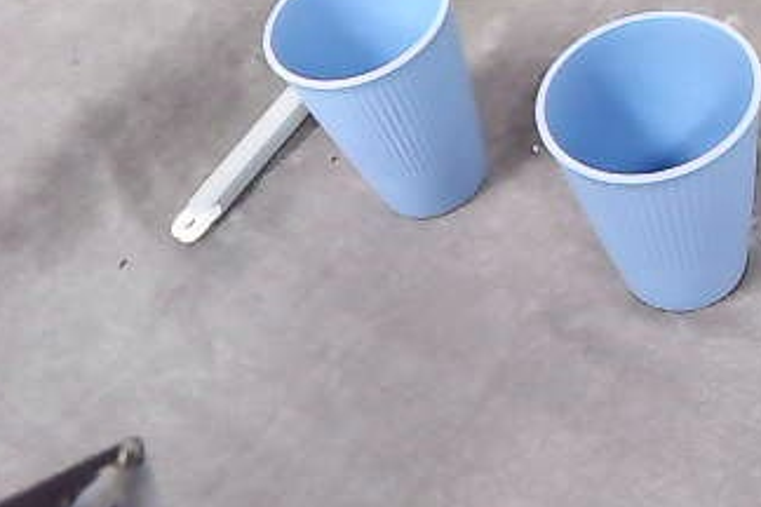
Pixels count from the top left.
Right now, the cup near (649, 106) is 318 millimeters from the gripper tips.
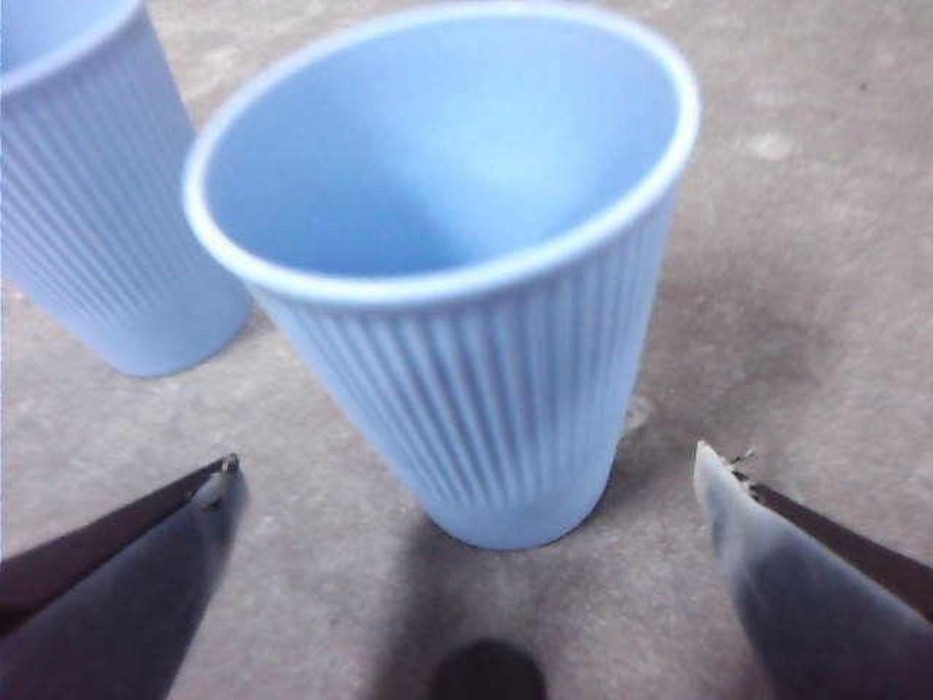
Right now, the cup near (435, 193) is 68 millimeters from the gripper tips.
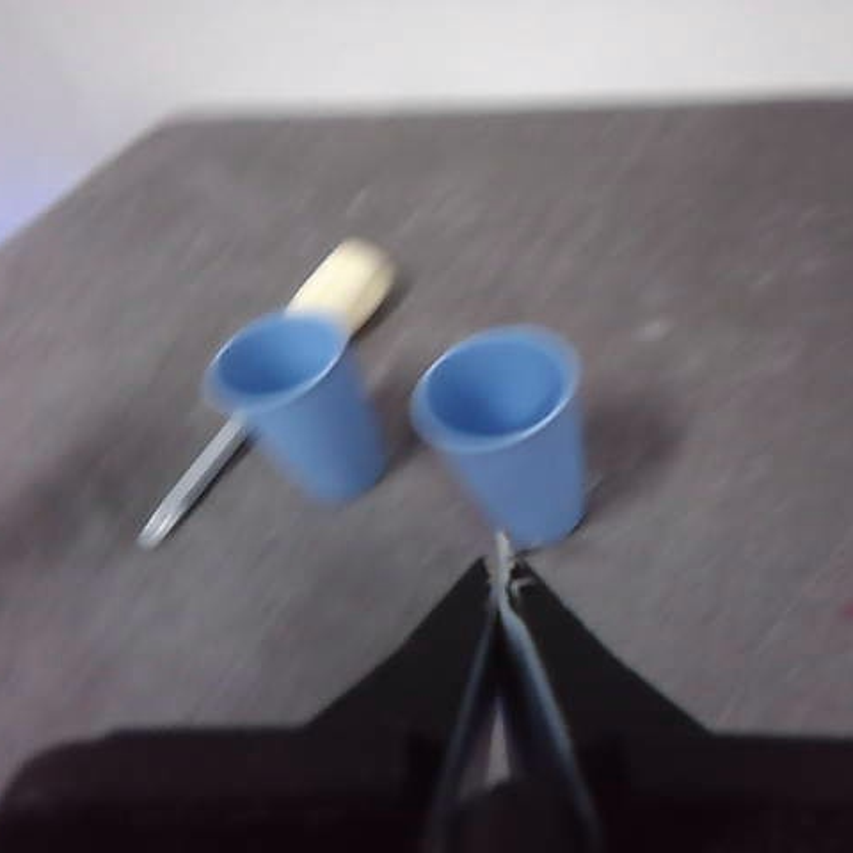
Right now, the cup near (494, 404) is 324 millimeters from the gripper tips.
